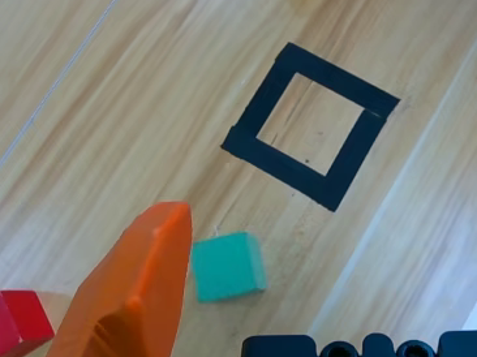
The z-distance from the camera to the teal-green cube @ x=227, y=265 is 34.0 cm.
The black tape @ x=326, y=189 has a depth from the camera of 38.6 cm.
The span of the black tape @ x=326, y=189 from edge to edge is 10.1 cm.
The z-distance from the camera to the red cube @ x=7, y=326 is 34.4 cm.
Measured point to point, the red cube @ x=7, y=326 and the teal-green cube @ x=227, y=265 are 15.7 cm apart.
